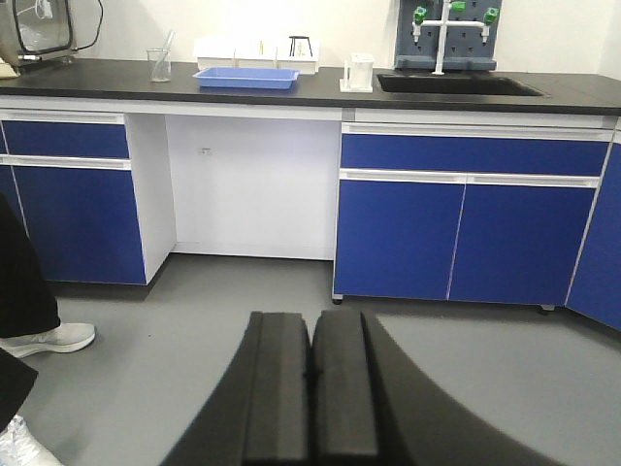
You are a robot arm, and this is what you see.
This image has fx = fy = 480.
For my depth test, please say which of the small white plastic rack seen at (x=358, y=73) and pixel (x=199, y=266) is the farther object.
Pixel (x=199, y=266).

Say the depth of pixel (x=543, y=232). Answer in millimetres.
1534 mm.

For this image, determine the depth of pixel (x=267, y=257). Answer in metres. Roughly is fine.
2.07 m.

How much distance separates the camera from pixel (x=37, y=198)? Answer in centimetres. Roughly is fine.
160 cm.

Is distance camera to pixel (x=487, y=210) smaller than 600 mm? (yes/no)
No.

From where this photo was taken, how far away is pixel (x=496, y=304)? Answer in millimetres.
1765 mm.

